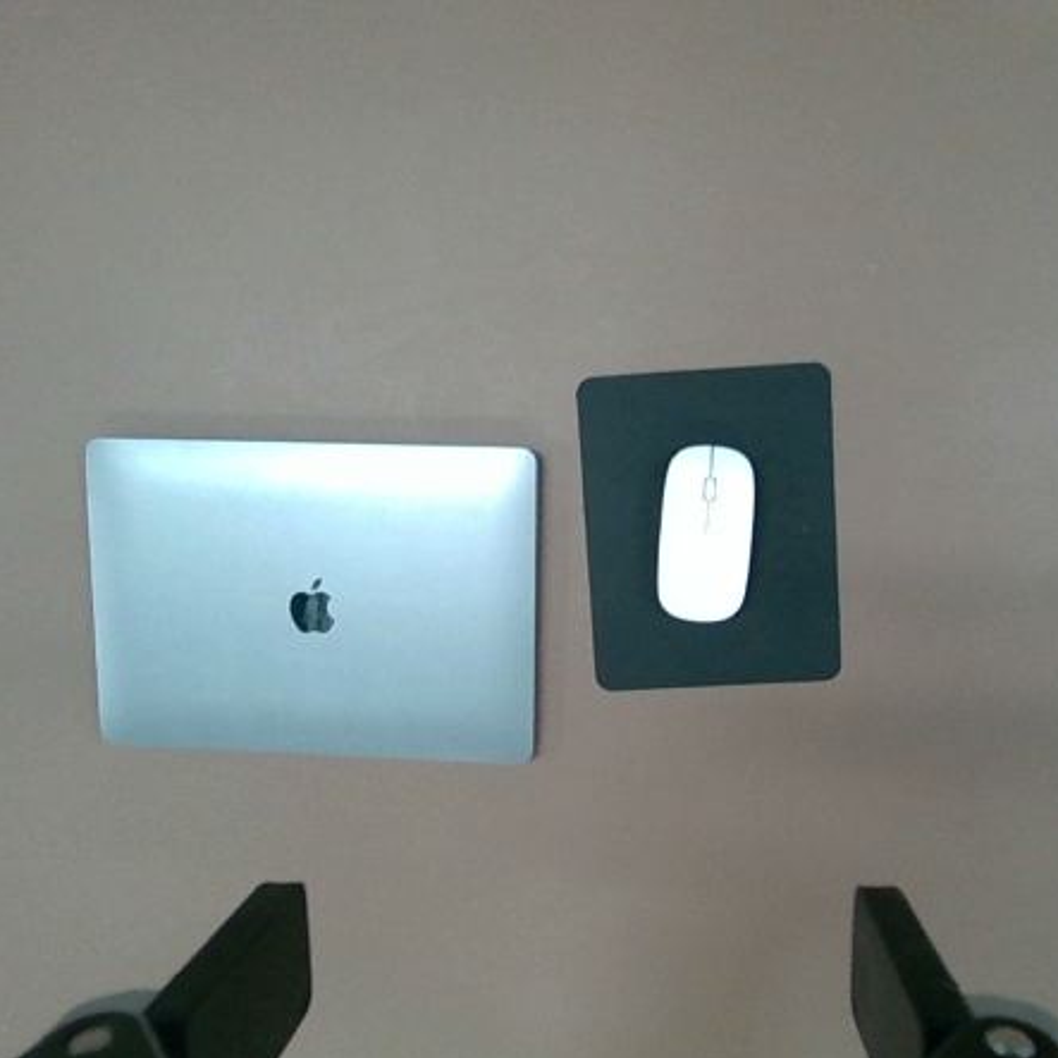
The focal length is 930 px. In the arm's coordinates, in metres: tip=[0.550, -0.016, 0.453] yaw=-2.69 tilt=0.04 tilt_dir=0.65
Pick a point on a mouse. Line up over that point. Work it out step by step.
Mouse: at (705, 536)
Where the gripper would land: (651, 610)
Gap right in the picture ≈ 0.036 m
Gap up in the picture ≈ 0.049 m
Picture right, in the arm's axes = (cos(yaw), sin(yaw)) = (cos(-2.69), sin(-2.69)) = (-0.900, -0.436)
Picture up, in the arm's axes = (-sin(yaw), cos(yaw)) = (0.436, -0.900)
Move = gap right × picture right + gap up × picture up = 0.036 × (-0.900, -0.436) + 0.049 × (0.436, -0.900) = (-0.011, -0.060) m
Goal = tip + move = (0.550, -0.016) + (-0.011, -0.060) = (0.539, -0.076) m
Length of the move = √((-0.011)² + (-0.060)²) = 0.061 m
Lined up to begin with (within 0.02 m)? 0.061 ≥ 0.02, so no
